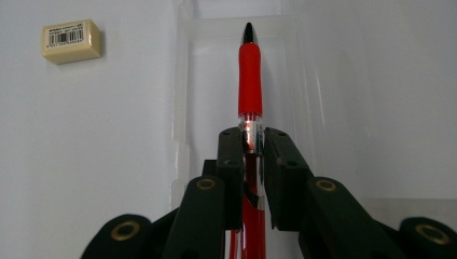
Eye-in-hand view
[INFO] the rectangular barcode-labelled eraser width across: 2.5 cm
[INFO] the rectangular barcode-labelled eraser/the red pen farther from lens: The rectangular barcode-labelled eraser
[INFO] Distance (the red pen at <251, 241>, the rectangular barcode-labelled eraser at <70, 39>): 16.3 cm
